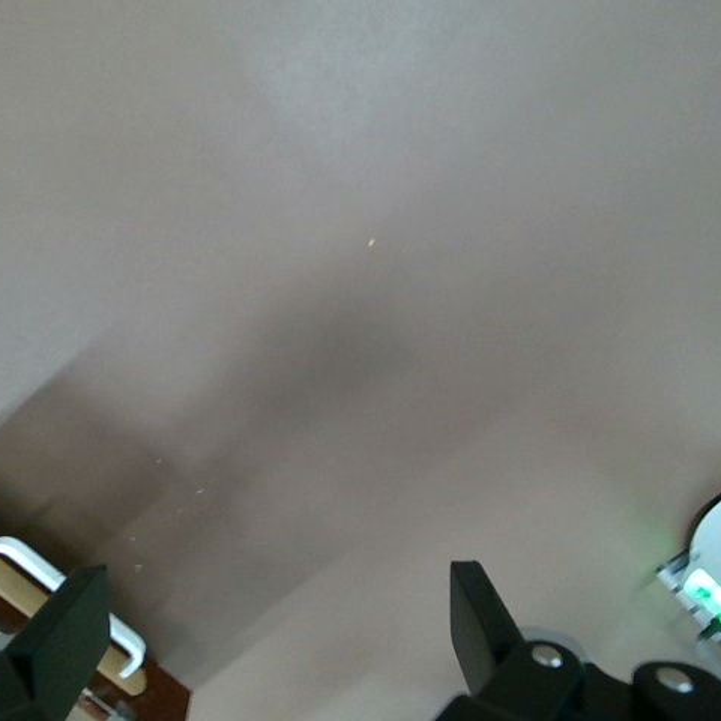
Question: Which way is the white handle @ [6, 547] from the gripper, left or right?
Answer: Left.

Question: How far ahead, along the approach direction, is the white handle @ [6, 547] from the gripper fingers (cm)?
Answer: ~29.6 cm.

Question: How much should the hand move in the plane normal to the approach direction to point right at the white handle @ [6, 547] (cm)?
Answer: Left by 24.1 cm and down by 12.6 cm.

